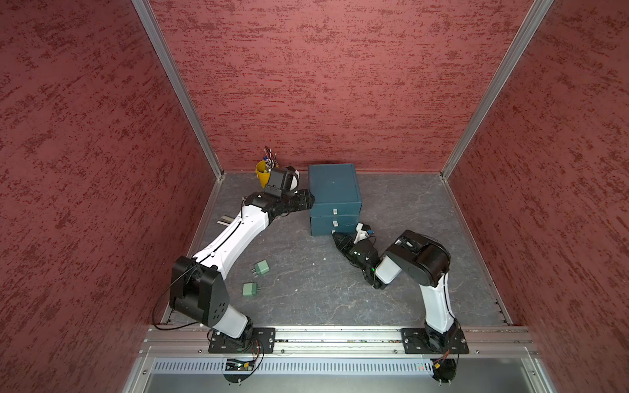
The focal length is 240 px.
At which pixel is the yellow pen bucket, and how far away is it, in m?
(260, 166), 1.130 m
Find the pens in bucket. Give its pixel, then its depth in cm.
(271, 162), 103.0 cm
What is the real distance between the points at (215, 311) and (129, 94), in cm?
67.5
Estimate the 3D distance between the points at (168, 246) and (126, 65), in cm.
59.4
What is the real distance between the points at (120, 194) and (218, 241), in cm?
40.0
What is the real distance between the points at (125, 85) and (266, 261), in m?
0.702
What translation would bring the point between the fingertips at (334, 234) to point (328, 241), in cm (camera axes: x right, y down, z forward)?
-2.6, 3.0, 1.8
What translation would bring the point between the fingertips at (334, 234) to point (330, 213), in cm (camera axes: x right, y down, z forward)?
-2.3, -9.8, -11.1
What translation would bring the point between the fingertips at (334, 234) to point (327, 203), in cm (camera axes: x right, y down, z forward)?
-3.4, -13.2, -13.3
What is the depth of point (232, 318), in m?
0.581
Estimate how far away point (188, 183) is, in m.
0.998
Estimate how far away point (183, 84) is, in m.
0.909
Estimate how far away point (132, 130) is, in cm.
70.0
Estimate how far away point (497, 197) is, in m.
0.917
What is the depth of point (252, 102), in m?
0.970
